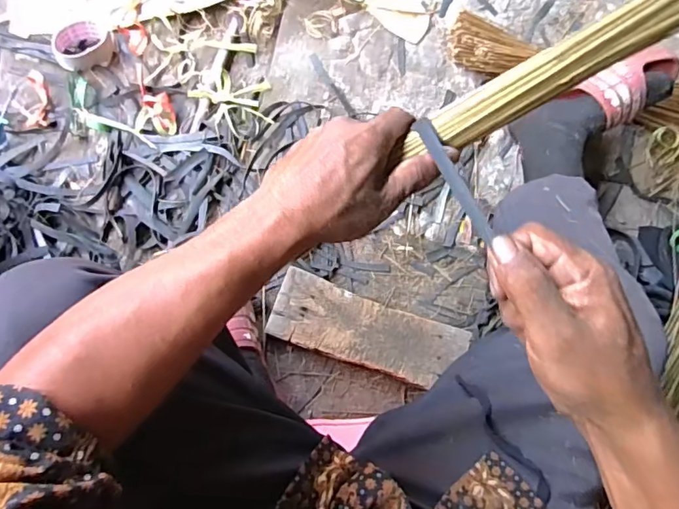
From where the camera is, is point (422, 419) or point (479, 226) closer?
point (479, 226)

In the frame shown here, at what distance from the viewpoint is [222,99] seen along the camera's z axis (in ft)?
2.847

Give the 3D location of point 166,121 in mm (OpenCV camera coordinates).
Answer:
(-300, -231, 880)

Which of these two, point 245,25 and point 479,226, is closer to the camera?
point 479,226

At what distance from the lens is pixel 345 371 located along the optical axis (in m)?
0.794

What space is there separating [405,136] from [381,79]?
1.683 feet

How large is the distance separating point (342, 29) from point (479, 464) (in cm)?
70.9

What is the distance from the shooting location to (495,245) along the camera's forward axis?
0.989ft

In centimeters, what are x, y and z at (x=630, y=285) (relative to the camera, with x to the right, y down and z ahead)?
(37.0, 4.0, 64.4)

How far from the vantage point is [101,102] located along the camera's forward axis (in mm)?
884

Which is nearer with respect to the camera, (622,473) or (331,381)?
(622,473)

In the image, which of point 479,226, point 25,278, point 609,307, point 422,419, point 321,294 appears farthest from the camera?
point 321,294

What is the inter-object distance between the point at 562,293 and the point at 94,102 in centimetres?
86.1

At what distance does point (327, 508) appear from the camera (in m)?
0.448

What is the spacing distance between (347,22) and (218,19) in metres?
0.234

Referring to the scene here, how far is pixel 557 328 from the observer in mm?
275

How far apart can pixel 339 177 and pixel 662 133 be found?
2.672 feet

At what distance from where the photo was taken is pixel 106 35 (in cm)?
89.3

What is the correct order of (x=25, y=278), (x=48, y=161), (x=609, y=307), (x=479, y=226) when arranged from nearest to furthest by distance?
(x=609, y=307)
(x=479, y=226)
(x=25, y=278)
(x=48, y=161)

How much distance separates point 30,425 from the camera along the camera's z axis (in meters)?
0.281

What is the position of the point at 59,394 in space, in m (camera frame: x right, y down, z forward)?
(-0.160, 0.080, 0.289)

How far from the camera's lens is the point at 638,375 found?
27.5 cm

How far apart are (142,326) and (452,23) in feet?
2.562
